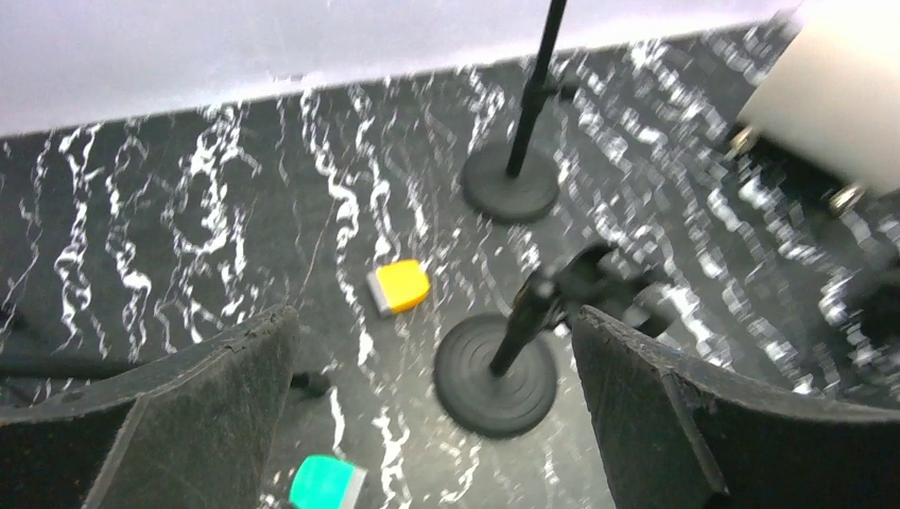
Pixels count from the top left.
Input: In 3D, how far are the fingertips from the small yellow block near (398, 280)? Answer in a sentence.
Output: The straight-line distance between the gripper tips and the small yellow block near (398, 280) is 29.2 centimeters.
